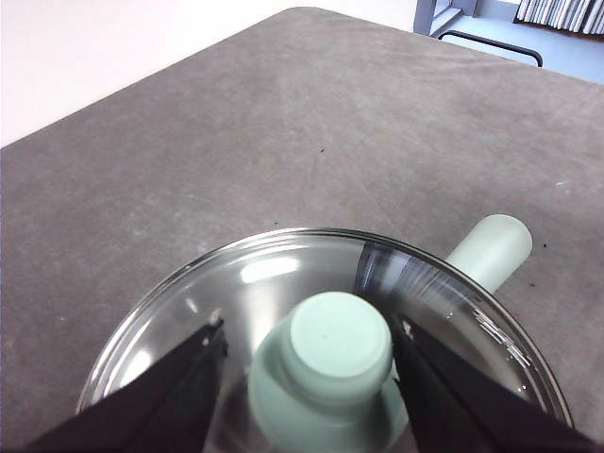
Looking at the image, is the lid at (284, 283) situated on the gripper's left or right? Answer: left
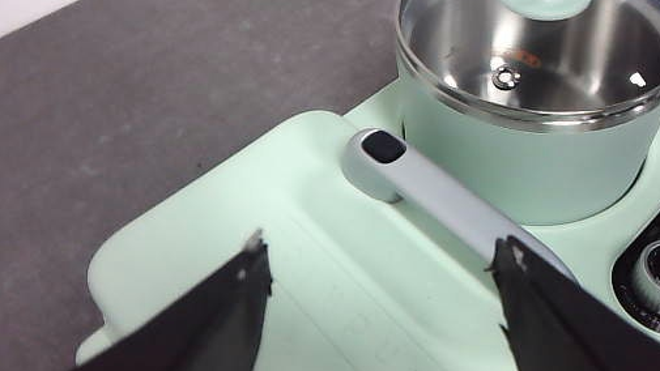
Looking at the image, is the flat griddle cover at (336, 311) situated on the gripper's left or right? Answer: left
